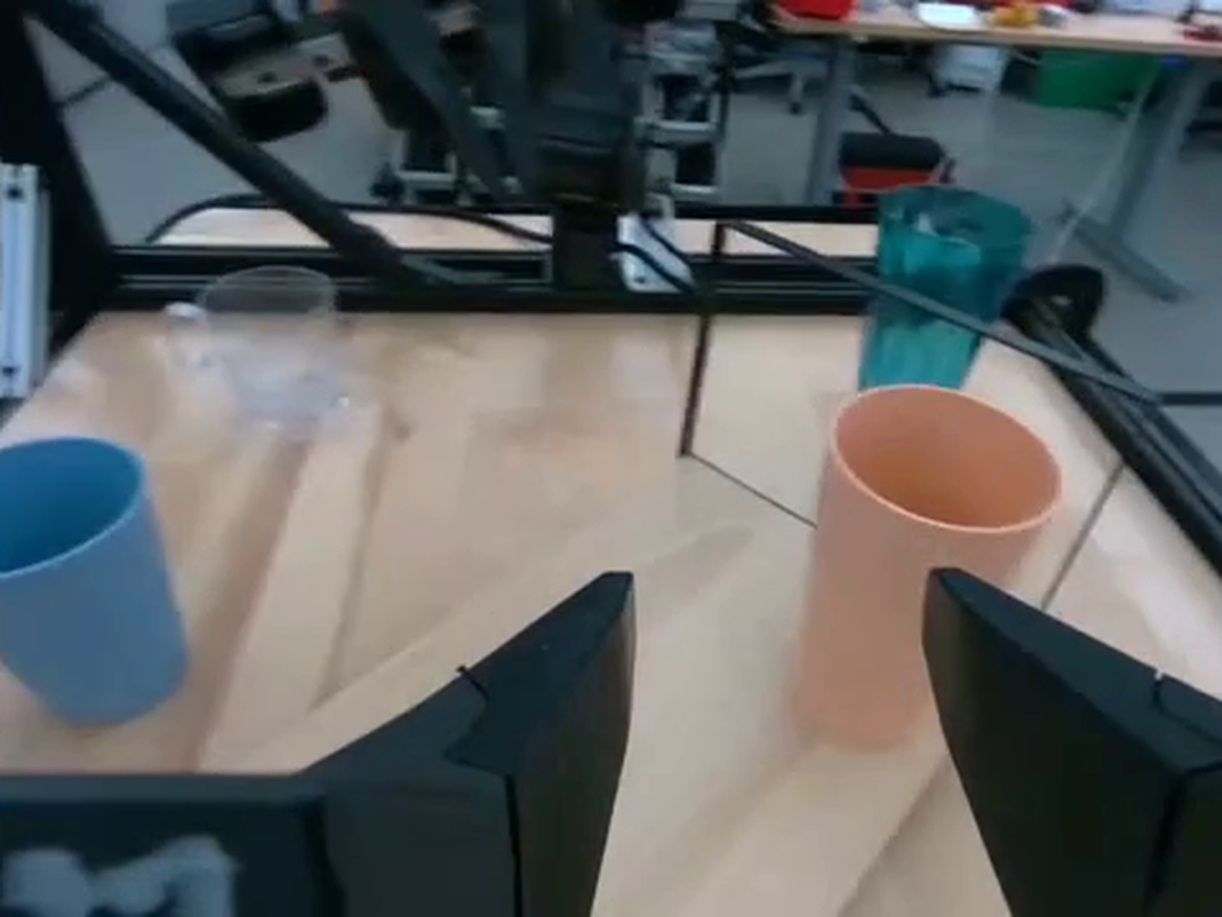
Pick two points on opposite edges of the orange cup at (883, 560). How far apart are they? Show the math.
Physical size ≈ 14.0 cm
Endpoints: (796, 698), (983, 403)
Size in pixels = sqrt((983 - 796)^2 + (698 - 403)^2) = 349 px
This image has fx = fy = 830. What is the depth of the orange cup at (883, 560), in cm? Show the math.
Distance = focal length * physical size / size in pixels = 830 * 14.0 / 349 = 33.3 cm
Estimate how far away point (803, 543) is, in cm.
41.2
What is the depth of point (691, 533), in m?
0.411
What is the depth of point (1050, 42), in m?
2.101
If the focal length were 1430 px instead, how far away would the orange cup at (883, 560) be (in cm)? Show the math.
Distance = focal length * physical size / size in pixels = 1430 * 14.0 / 349 = 57.4 cm
